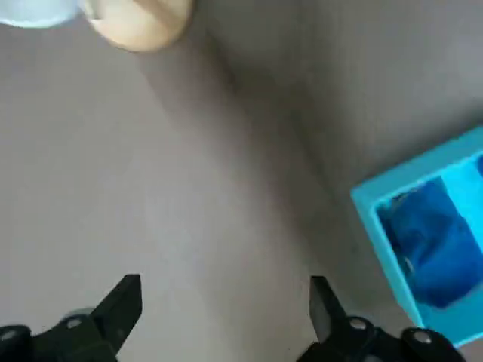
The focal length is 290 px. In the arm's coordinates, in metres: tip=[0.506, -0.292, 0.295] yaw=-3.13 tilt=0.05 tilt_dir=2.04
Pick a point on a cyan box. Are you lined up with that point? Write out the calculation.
Cyan box: pixel (460, 320)
Where the gripper would land: (236, 184)
Gap right in the image ≈ 0.325 m
Gap up in the image ≈ -0.195 m
Image right, in the arm's axes = (cos(yaw), sin(yaw)) = (cos(-3.13), sin(-3.13)) = (-1.000, -0.012)
Image up, in the arm's axes = (-sin(yaw), cos(yaw)) = (0.012, -1.000)
Move = gap right × image right + gap up × image up = 0.325 × (-1.000, -0.012) + (-0.195) × (0.012, -1.000) = (-0.327, 0.191) m
New position = tip + move = (0.506, -0.292) + (-0.327, 0.191) = (0.179, -0.101) m
Distance to move = √((-0.327)² + 0.191²) = 0.379 m
Lined up (within 0.02 m)? 0.379 ≥ 0.02, so no
